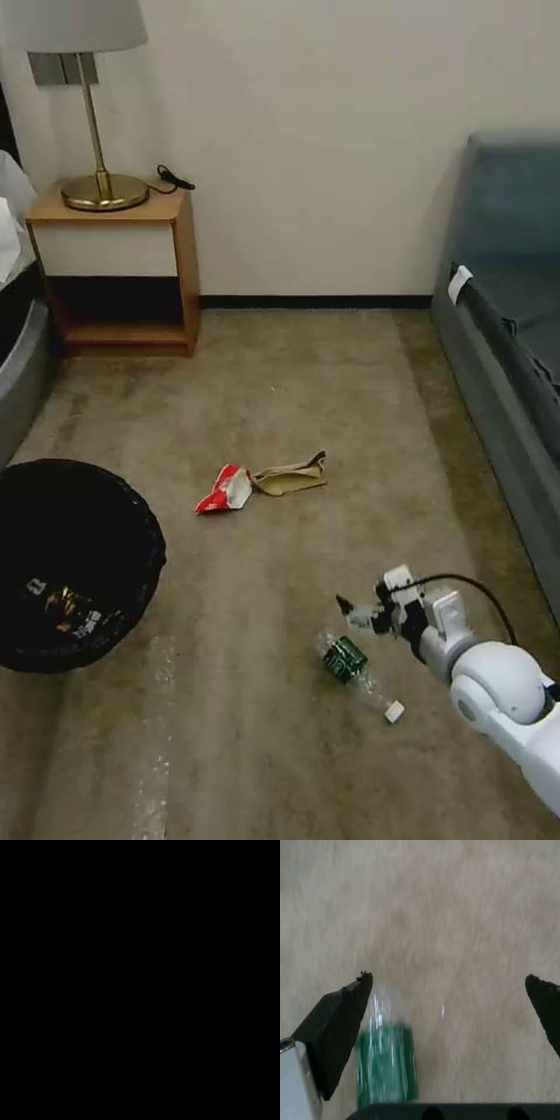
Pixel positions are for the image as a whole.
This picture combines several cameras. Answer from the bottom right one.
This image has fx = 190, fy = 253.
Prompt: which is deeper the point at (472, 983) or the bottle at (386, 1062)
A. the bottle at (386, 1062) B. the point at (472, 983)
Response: B

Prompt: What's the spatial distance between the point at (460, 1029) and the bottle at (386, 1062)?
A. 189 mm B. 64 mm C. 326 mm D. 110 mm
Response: D

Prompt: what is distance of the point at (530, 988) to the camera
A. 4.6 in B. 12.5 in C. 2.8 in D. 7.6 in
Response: A

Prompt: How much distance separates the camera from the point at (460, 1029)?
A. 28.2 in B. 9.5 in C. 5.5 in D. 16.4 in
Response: B

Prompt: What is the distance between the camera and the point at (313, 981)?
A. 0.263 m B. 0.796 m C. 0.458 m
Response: A

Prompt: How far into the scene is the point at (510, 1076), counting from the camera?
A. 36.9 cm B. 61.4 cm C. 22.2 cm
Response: C

